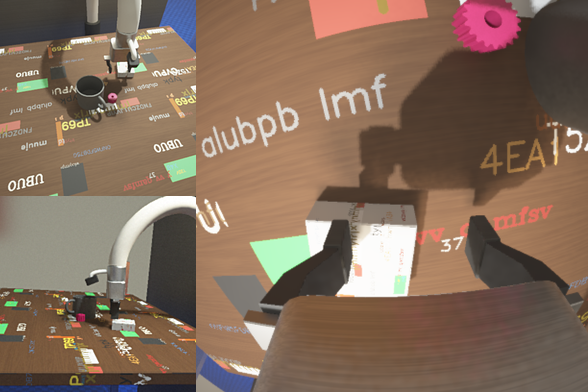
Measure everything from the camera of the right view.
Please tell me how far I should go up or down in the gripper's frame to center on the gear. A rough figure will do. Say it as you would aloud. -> up: one hundred nineteen millimetres
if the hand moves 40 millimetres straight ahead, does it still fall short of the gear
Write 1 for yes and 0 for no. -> 0
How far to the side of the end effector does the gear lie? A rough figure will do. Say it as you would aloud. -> right: forty-three millimetres
